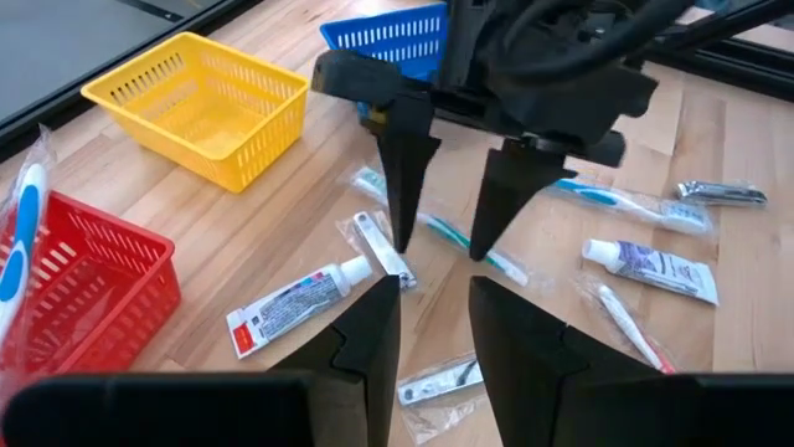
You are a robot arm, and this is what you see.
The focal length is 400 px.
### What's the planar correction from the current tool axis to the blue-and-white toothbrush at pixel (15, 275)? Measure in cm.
23.0 cm left; 4.7 cm down

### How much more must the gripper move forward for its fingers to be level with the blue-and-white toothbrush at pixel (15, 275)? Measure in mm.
106 mm

